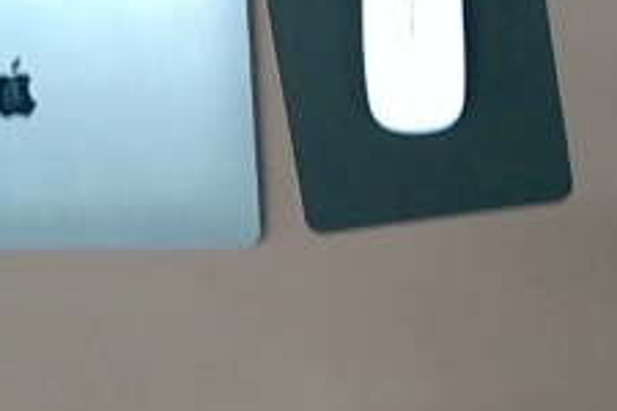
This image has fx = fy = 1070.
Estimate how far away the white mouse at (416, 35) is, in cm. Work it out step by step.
Real size ≈ 5.7 cm
Edges: (363, 35), (462, 35)
Size in the image = 462 − 363 = 99 px
Distance = focal length × real size ÷ size in the image = 1070 × 5.7 ÷ 99 = 61.6 cm
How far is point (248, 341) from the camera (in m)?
0.675
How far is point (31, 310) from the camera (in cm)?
68.7
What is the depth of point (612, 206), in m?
0.639
